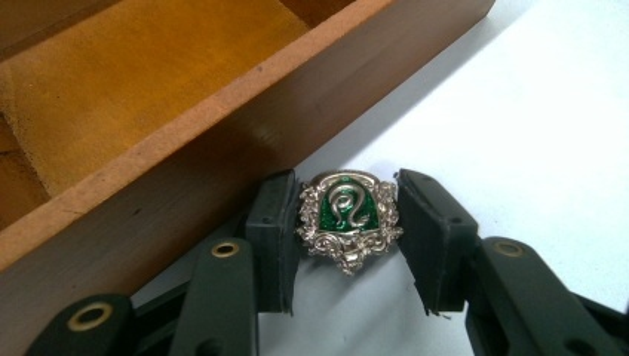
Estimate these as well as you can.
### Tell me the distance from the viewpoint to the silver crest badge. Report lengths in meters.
0.083

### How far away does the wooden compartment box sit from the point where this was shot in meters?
0.127

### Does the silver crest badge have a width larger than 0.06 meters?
No

